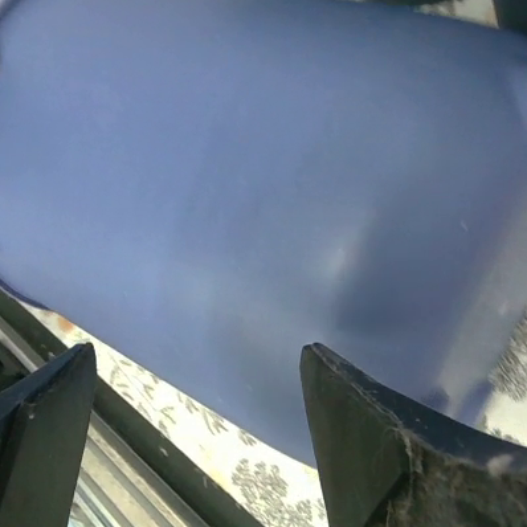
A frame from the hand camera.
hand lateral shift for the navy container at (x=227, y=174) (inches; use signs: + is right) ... 0.4
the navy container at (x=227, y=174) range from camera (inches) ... 7.3
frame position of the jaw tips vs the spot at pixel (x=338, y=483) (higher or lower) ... higher
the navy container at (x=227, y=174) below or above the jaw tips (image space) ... above
